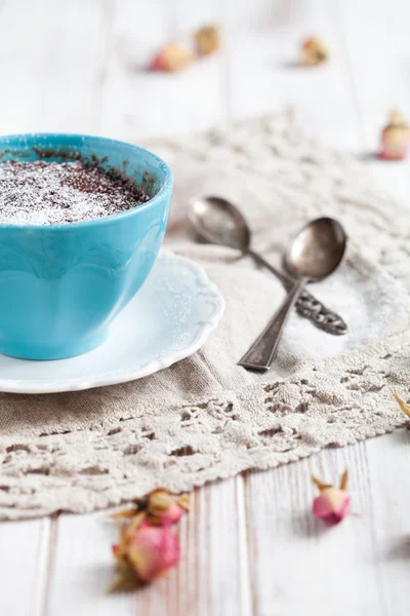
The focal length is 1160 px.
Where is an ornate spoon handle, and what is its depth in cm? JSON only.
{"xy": [309, 303], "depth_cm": 50.0}
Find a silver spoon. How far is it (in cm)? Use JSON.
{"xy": [239, 237], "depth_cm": 55.6}
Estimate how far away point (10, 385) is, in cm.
41.5
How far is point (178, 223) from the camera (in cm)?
56.9
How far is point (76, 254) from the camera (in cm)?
42.0
